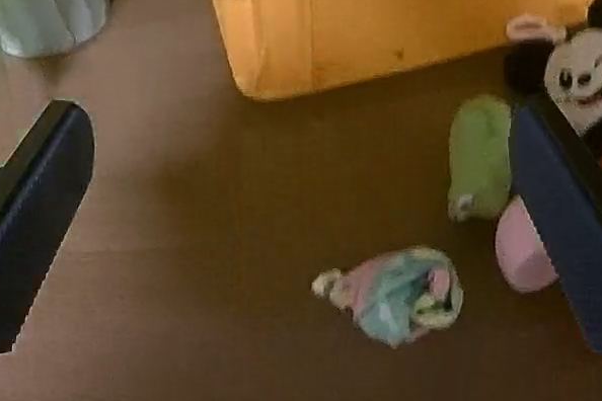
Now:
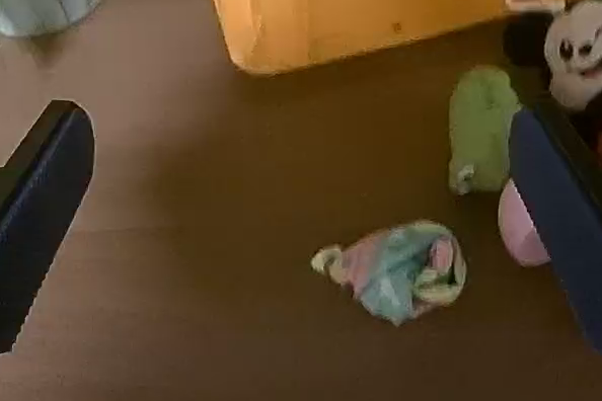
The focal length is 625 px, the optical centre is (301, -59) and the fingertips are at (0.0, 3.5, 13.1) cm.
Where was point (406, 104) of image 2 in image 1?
[407, 132]
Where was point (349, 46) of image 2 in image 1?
[351, 73]
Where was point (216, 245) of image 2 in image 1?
[218, 267]
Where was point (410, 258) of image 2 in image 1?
[409, 284]
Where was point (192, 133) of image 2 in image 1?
[195, 154]
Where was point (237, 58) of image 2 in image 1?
[241, 83]
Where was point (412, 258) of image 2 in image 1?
[411, 284]
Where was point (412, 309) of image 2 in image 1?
[409, 333]
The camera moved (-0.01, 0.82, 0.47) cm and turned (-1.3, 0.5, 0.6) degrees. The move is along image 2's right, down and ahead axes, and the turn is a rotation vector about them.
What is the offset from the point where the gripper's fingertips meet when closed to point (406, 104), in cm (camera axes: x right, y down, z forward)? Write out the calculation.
In image 1: (407, 132)
Lens distortion: too large to triangulate
Depth by eye ~ 33.9 cm
Right of the camera ~ 5.9 cm
Down from the camera ~ 9.2 cm
From the fingertips = (right, down, depth) - fingertips = (5.9, 9.2, 33.9) - (0.0, 3.5, 13.1) = (5.9, 5.7, 20.8) cm
Would the fingertips close on that exact spot? no
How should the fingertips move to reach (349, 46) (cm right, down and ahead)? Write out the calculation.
In image 1: (351, 73)
Lens distortion: too large to triangulate
Depth by eye ~ 36.1 cm
Right of the camera = (x - centre x) * depth / focal length = (349 - 301) * 36.1 / 625 = 2.8 cm
Down from the camera = (y - centre y) * depth / focal length = (46 - (-59)) * 36.1 / 625 = 6.1 cm
From the fingertips = (right, down, depth) - fingertips = (2.8, 6.1, 36.1) - (0.0, 3.5, 13.1) = (2.8, 2.6, 23.0) cm
Would the fingertips close on that exact spot? no
